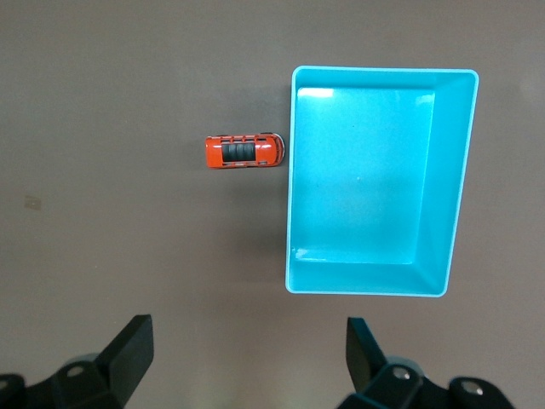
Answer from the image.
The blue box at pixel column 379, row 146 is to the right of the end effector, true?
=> Yes
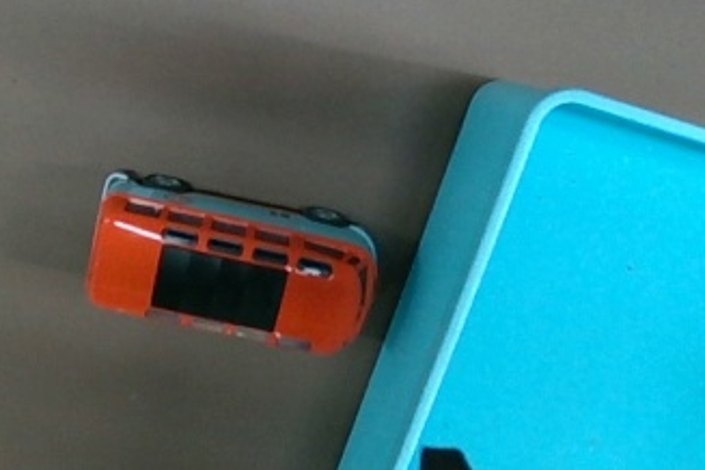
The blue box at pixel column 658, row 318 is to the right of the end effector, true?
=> Yes
